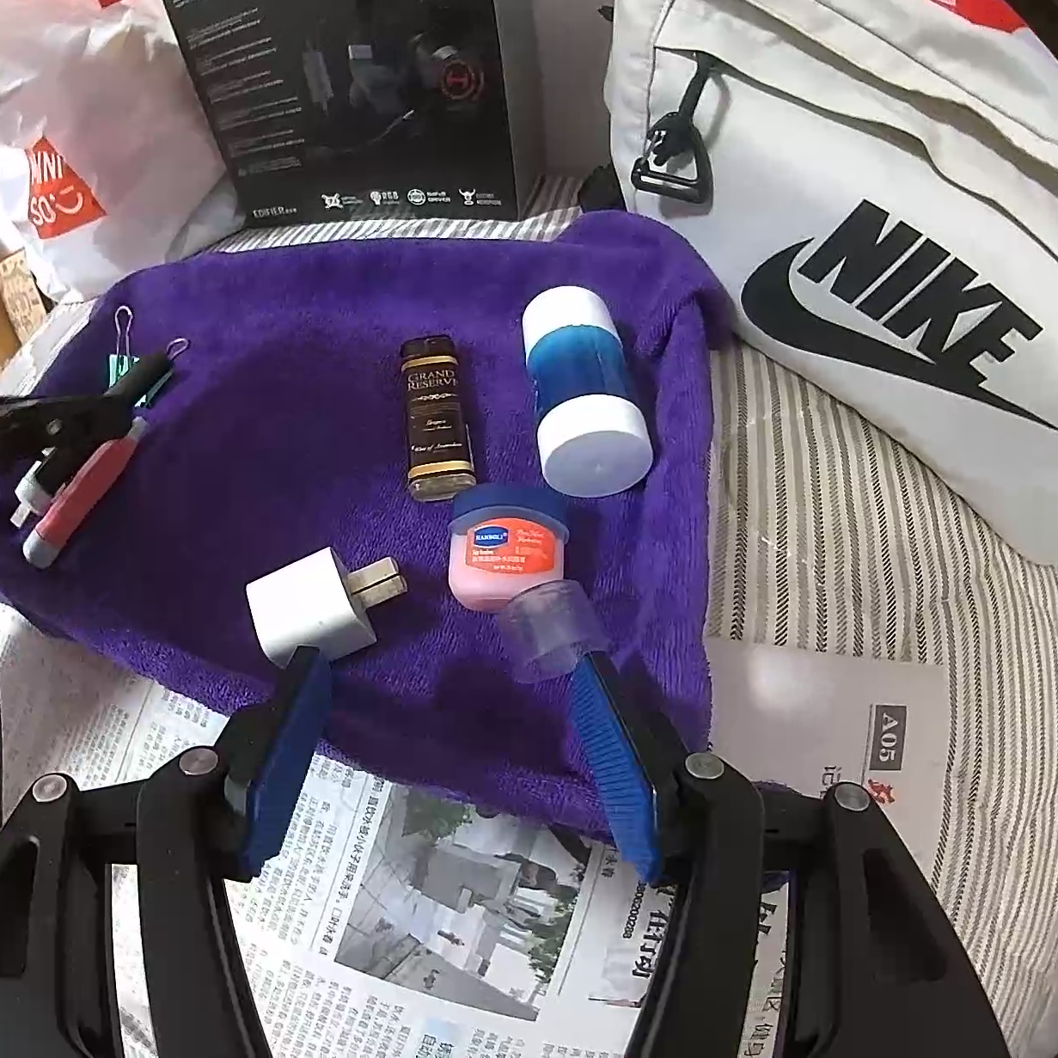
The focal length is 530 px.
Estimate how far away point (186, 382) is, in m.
0.245
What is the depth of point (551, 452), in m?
0.154
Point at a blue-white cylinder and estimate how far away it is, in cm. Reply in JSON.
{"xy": [592, 427], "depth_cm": 14.6}
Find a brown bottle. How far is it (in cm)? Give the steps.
Location: (439, 439)
Opposite edges: (407, 422), (464, 414)
Span in pixels = sqrt((464 - 407)^2 + (422 - 414)^2) = 58 px
True span ≈ 2.1 cm
Depth = focal length * true span / span in pixels = 530 * 2.1 / 58 = 19.2 cm
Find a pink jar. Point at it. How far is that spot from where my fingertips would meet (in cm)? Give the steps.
Where the fingertips would meet: at (458, 670), depth ≈ 12.9 cm
Pink jar: at (510, 532), depth ≈ 14.9 cm
Ahead = object depth - fingertip depth = 14.9 - 12.9 = 2.0 cm
Right of the fingertips ≈ 1.5 cm
Down from the fingertips ≈ -3.4 cm
Total distance = sqrt(ahead^2 + right^2 + down^2) = sqrt(2.0^2 + 1.5^2 + (-3.4)^2) = 4.2 cm
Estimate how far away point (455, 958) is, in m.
0.110
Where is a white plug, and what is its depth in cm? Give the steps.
Location: (310, 602)
Opposite edges: (257, 636), (399, 573)
Span in pixels = sqrt((399 - 257)^2 + (636 - 573)^2) = 155 px
True span ≈ 4.4 cm
Depth = focal length * true span / span in pixels = 530 * 4.4 / 155 = 15.0 cm
